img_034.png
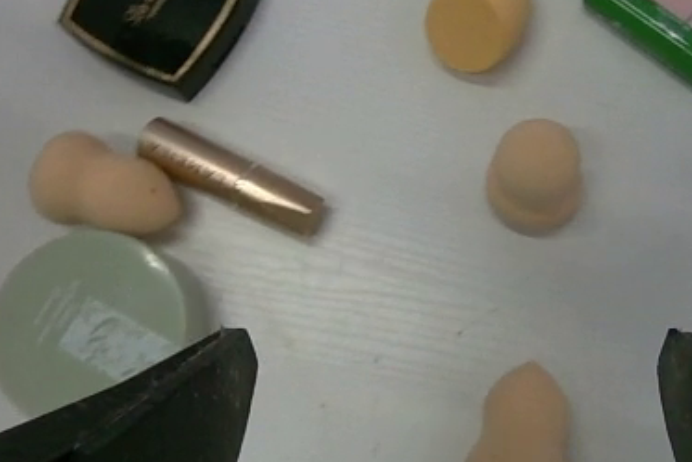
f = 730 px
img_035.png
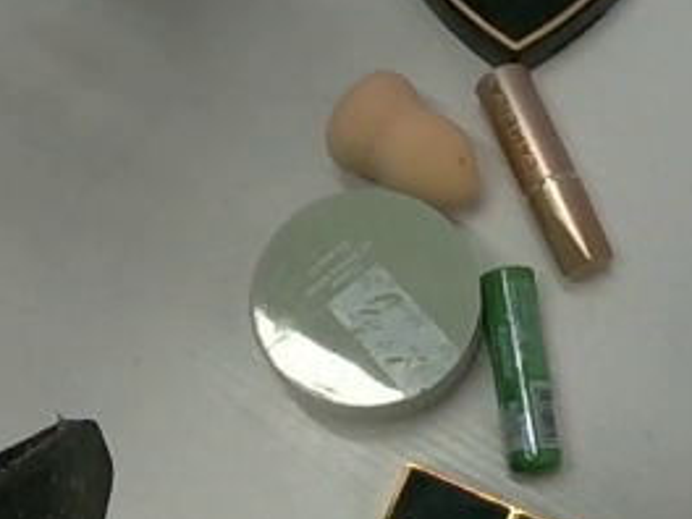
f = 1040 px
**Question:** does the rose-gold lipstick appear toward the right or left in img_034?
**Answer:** left

